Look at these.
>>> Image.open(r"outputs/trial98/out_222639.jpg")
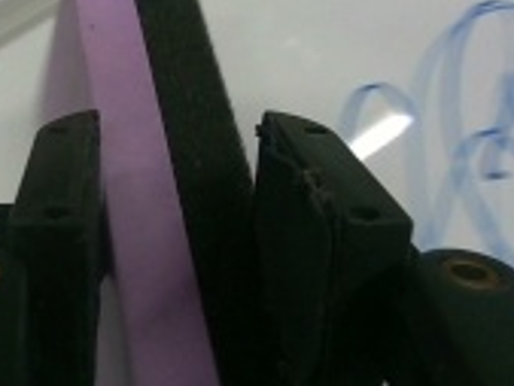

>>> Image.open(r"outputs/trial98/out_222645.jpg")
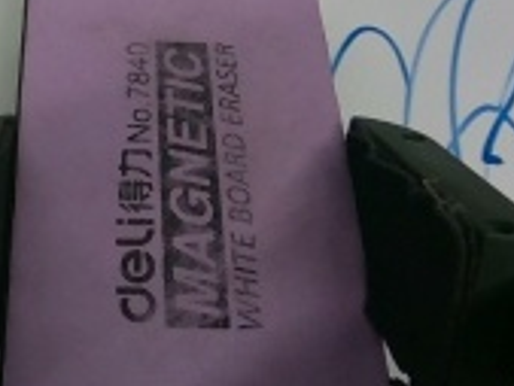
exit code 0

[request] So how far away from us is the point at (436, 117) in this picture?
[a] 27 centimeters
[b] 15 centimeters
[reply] b
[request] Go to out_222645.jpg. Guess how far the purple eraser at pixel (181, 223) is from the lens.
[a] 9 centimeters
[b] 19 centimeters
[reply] a
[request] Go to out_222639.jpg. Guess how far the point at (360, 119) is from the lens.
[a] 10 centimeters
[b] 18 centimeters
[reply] b
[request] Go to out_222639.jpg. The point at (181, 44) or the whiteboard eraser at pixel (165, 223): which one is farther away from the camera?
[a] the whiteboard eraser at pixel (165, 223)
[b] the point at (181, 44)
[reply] b
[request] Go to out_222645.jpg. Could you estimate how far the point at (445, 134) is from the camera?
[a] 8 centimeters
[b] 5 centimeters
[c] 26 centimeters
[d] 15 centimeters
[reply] d
